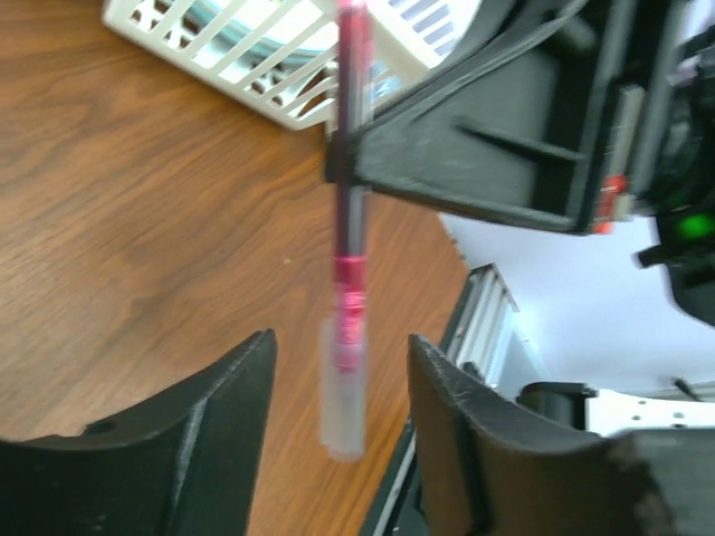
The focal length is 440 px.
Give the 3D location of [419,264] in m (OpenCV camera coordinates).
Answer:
(0.067, -0.009, 0.538)

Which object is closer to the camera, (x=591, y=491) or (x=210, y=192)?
(x=591, y=491)

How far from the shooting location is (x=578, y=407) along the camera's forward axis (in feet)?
1.294

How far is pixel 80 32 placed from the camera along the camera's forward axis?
285mm

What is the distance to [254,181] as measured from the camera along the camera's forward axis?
1.204 ft

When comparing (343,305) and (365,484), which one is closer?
(343,305)

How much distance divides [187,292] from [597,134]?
258 mm

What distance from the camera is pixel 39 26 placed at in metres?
0.266

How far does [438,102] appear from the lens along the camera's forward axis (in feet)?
0.414

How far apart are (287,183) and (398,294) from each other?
0.575 ft

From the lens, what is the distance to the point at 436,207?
0.458ft

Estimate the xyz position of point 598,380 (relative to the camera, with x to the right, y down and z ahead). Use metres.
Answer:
(0.394, 0.183, 0.729)

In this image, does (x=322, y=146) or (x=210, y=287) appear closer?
(x=210, y=287)

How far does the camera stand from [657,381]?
684mm

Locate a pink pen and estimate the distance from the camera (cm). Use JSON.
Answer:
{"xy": [350, 223], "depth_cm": 12.4}

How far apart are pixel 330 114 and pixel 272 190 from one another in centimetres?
8.8

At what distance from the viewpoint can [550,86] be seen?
149mm

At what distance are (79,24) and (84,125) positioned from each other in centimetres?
7.5
